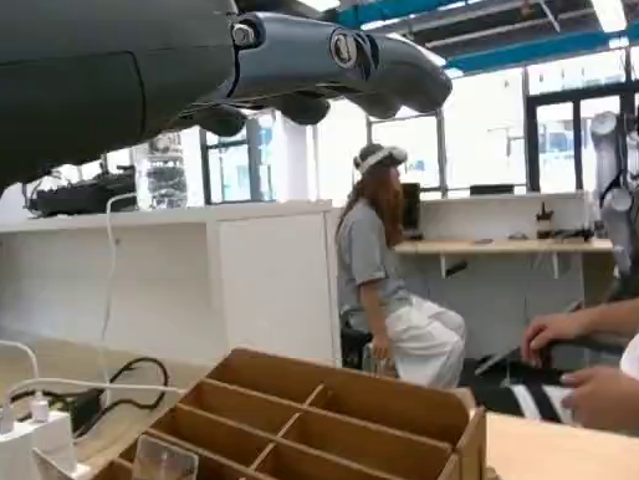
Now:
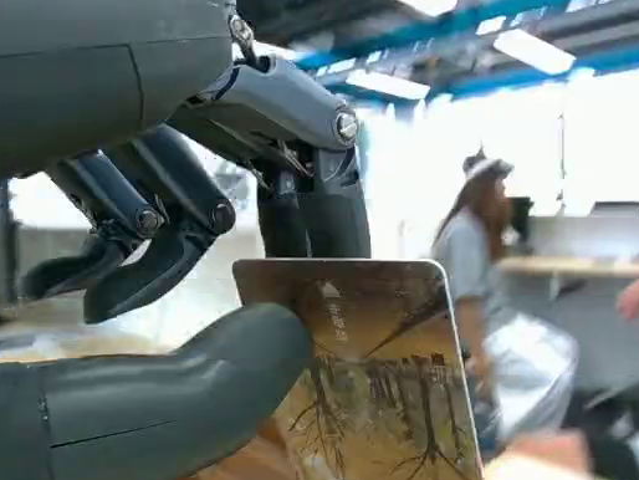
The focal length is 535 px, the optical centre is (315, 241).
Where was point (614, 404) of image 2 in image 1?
[498, 366]
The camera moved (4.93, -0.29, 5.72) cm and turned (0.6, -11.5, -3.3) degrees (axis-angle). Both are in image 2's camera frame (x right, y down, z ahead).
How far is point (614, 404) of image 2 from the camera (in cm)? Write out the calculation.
In image 1: (498, 366)
Lens distortion: small
Without the rotation = (498, 366) rotated by (-0.6, 11.5, 3.3) degrees = (621, 399)
Disparity in x = 621 - 614 = 7 px, too small to triangulate
Depth by eye: about 205.3 cm
